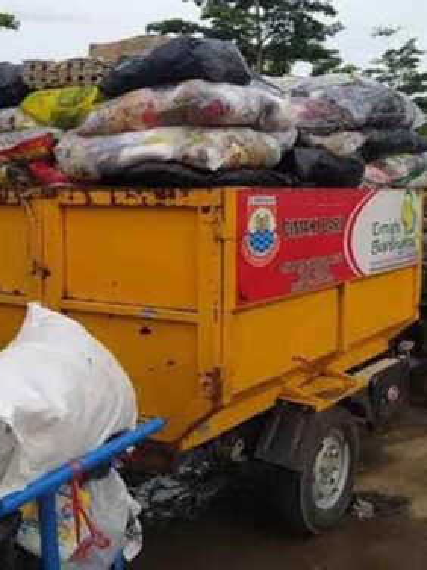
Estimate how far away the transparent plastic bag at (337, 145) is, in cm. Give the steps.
Edges: (300, 139), (367, 139)
Actual span ≈ 34.9 cm
Apparent span = 367 - 300 = 67 px
Focal length ≈ 880 px
Depth = focal length * actual span / apparent span = 880 * 34.9 / 67 = 458.4 cm
